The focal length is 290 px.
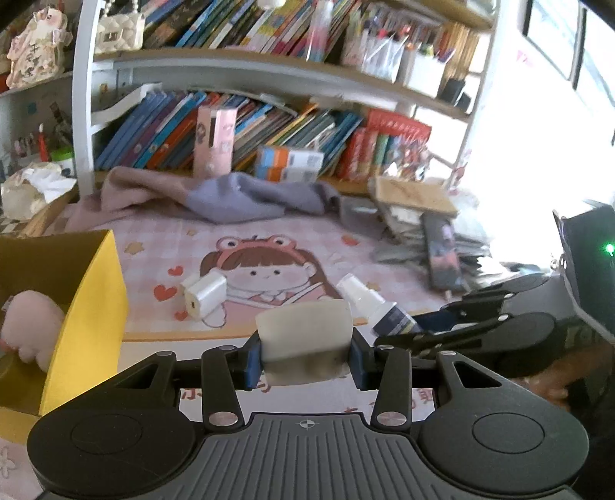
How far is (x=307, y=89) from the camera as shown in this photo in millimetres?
696

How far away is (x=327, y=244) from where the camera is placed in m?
0.54

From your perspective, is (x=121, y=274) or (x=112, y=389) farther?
(x=121, y=274)

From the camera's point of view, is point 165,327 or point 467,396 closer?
point 467,396

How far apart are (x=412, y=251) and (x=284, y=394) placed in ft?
1.23

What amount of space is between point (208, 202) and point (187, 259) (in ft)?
0.40

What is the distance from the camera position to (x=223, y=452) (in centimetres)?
4.8

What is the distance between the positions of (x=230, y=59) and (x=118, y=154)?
1.107 feet

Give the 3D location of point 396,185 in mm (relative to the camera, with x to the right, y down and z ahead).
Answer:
(197, -181, 612)

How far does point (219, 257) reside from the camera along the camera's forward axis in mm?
441

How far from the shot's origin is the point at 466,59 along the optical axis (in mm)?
539

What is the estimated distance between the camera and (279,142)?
2.065 ft

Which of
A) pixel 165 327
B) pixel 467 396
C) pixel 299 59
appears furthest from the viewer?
pixel 299 59

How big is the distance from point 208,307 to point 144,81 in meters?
0.70

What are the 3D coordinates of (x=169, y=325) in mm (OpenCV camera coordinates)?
(-170, 74, 316)

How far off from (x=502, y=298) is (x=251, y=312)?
29.0 cm

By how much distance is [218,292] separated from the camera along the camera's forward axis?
339mm

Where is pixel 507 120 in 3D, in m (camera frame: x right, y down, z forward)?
(0.864, -0.631, 0.904)

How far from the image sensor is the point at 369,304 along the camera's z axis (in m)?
0.24

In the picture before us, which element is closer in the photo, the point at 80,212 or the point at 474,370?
the point at 474,370

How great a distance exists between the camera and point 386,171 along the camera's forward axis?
2.240 feet

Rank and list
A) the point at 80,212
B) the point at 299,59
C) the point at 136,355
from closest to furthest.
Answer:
the point at 136,355, the point at 80,212, the point at 299,59

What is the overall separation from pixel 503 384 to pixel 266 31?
684 millimetres
